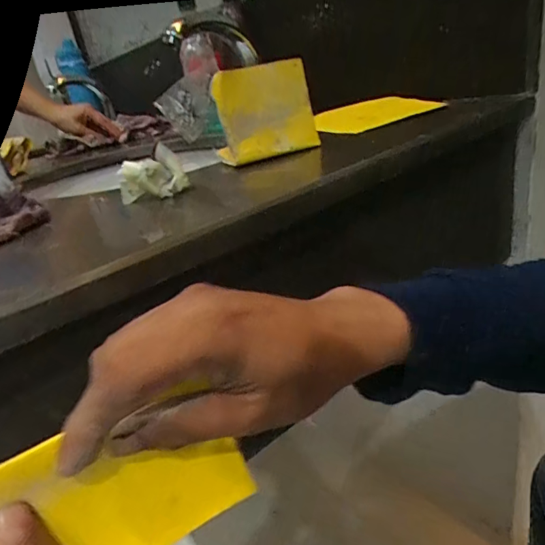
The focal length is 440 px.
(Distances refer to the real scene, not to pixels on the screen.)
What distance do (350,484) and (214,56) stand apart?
0.939 meters

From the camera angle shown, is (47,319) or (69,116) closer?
(47,319)

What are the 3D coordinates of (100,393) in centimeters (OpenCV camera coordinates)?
(-6.5, 4.6, 16.6)

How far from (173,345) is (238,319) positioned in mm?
30

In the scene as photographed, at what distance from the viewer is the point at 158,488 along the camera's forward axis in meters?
0.210

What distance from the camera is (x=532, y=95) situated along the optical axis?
0.465 meters

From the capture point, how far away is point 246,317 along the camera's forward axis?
192 millimetres

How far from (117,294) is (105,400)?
0.239 feet

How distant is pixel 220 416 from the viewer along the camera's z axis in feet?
0.634

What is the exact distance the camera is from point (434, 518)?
0.861 meters

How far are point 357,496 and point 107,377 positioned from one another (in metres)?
0.993

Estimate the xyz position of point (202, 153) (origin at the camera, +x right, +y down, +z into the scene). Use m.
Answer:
(-0.118, -0.201, 0.740)

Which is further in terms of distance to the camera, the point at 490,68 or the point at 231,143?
the point at 490,68

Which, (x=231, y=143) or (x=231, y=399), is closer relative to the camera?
(x=231, y=399)

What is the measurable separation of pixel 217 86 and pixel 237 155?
6.0 centimetres

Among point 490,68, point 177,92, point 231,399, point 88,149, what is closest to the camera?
point 231,399

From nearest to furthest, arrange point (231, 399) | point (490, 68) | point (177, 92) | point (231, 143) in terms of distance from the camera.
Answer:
point (231, 399), point (231, 143), point (490, 68), point (177, 92)

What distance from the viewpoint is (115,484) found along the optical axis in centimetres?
20.2

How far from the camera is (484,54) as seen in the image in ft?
1.444

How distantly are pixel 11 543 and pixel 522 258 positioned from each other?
622 millimetres

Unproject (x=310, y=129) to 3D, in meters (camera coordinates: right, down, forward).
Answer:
(0.036, -0.133, 0.405)

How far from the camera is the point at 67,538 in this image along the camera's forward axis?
0.193m

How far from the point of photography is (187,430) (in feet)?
0.633
